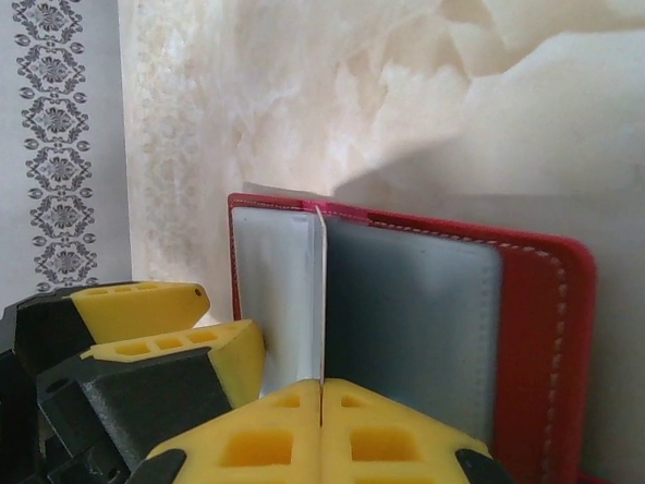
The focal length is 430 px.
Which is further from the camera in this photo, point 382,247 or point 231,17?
point 231,17

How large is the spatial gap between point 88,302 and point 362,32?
16.8 cm

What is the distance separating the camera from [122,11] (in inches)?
17.76

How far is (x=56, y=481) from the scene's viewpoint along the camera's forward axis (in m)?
0.12

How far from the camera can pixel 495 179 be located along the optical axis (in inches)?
3.42

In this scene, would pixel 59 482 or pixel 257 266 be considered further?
pixel 257 266

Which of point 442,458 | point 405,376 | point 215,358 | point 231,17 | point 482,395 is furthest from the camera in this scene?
point 231,17

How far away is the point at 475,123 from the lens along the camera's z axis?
0.09m

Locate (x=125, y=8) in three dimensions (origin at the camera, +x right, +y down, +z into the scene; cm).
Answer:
(-20.4, -24.2, 43.7)

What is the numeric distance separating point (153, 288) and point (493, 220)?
180mm

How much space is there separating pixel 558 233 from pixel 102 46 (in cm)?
60.7

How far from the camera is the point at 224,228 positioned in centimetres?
22.7

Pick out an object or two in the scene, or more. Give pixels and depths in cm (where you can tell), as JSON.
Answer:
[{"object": "thin whitish sheet", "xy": [317, 289]}, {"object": "card holder", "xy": [538, 335], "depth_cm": 7.7}]

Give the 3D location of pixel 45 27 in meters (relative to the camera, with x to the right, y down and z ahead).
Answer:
(-0.329, -0.254, 0.500)

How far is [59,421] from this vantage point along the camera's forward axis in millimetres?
117

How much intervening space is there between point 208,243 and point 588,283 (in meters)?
0.21

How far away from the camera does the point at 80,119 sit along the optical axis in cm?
53.3

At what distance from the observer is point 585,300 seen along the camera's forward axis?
0.07 metres
